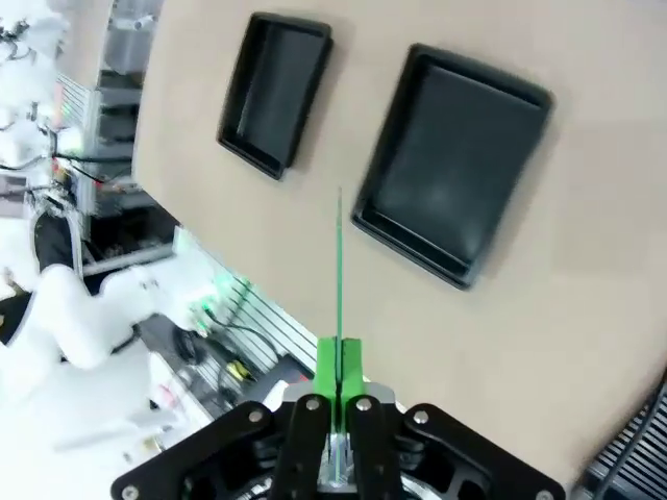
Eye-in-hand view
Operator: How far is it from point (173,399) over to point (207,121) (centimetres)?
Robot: About 91.3 centimetres.
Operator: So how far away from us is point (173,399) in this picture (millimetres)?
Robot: About 1073 millimetres.
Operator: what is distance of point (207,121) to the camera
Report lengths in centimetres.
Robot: About 54.0 centimetres.
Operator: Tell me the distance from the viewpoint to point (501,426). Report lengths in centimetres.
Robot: About 34.7 centimetres.
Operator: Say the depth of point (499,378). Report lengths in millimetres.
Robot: About 343 millimetres.
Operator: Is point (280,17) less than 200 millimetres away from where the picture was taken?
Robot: No.
